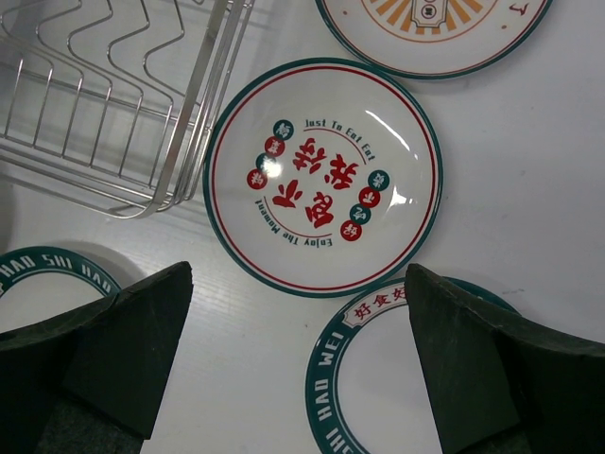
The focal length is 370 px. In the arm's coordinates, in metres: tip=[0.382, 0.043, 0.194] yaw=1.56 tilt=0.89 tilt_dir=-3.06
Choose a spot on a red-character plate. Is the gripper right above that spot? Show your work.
Red-character plate: pixel (369, 406)
Spot straight below the gripper: (328, 248)
Offset right in the image ≈ 0.036 m
Offset up in the image ≈ -0.138 m
Image right, in the arm's axes = (cos(yaw), sin(yaw)) = (cos(1.56), sin(1.56)) = (0.011, 1.000)
Image up, in the arm's axes = (-sin(yaw), cos(yaw)) = (-1.000, 0.011)
Move = offset right × image right + offset up × image up = 0.036 × (0.011, 1.000) + (-0.138) × (-1.000, 0.011) = (0.138, 0.034) m
Target = tip + move = (0.382, 0.043) + (0.138, 0.034) = (0.520, 0.077) m
Distance to move = √(0.138² + 0.034²) = 0.142 m
Lined up (within 0.02 m)? 0.142 ≥ 0.02, so no
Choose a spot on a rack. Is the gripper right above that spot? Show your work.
Rack: pixel (114, 84)
Spot straight below the gripper: (328, 248)
Offset right in the image ≈ -0.204 m
Offset up in the image ≈ 0.154 m
Image right, in the arm's axes = (cos(yaw), sin(yaw)) = (cos(1.56), sin(1.56)) = (0.011, 1.000)
Image up, in the arm's axes = (-sin(yaw), cos(yaw)) = (-1.000, 0.011)
Move = offset right × image right + offset up × image up = -0.204 × (0.011, 1.000) + 0.154 × (-1.000, 0.011) = (-0.156, -0.202) m
Target = tip + move = (0.382, 0.043) + (-0.156, -0.202) = (0.226, -0.159) m
Distance to move = √((-0.156)² + (-0.202)²) = 0.255 m
Lined up (within 0.02 m)? 0.255 ≥ 0.02, so no
